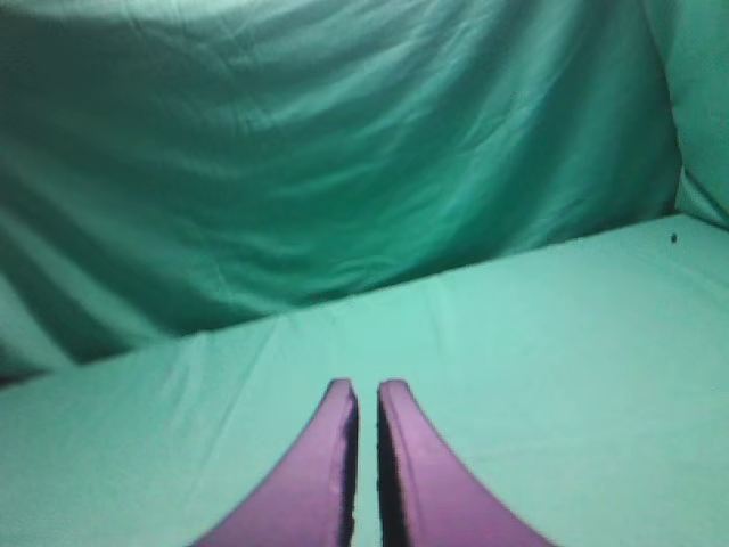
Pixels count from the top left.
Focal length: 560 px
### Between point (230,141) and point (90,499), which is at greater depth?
Given point (230,141) and point (90,499), the farther one from the lens is point (230,141).

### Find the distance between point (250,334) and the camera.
In camera coordinates, point (250,334) has a depth of 0.77 meters.

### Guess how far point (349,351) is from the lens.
The picture puts point (349,351) at a depth of 0.63 meters.

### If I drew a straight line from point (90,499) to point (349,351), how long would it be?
A string stretched from point (90,499) to point (349,351) would measure 0.29 meters.

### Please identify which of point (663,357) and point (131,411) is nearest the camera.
From the camera's viewpoint, the closer of point (663,357) and point (131,411) is point (663,357).

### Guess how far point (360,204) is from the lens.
In camera coordinates, point (360,204) has a depth of 0.76 meters.

